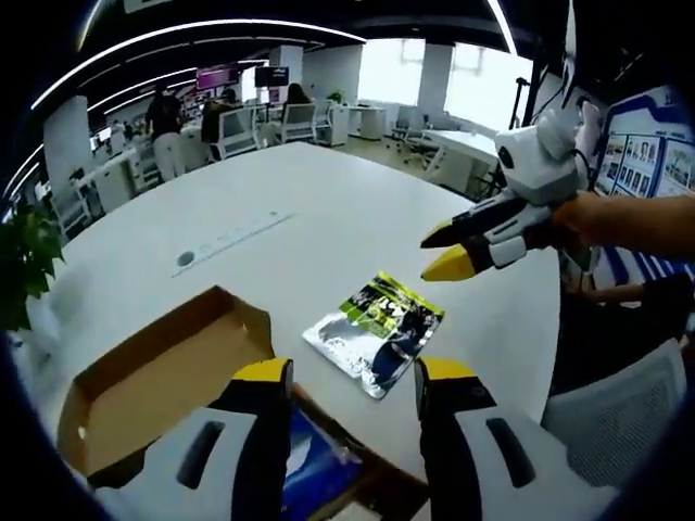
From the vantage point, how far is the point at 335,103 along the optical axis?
3412 mm

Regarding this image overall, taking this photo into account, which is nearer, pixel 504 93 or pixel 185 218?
pixel 185 218

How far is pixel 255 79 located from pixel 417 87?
3273 millimetres

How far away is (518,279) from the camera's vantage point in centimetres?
37.2

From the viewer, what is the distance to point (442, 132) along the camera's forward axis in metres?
1.917

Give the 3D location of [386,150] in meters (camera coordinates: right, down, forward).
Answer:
(0.559, -1.947, 3.816)

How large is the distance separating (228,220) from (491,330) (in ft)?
1.758

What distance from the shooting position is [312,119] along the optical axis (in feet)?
8.841

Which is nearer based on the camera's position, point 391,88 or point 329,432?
point 329,432

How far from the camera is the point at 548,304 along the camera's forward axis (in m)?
0.323

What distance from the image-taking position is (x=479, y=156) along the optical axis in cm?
161.3

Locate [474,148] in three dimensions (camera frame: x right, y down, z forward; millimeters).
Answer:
(1013, -937, 1610)

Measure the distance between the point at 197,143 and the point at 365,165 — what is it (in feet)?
8.287

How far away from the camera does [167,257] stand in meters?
0.341

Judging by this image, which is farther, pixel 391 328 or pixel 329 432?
pixel 391 328

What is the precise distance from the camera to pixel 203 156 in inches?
85.56

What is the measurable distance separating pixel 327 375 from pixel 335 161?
72.5 centimetres
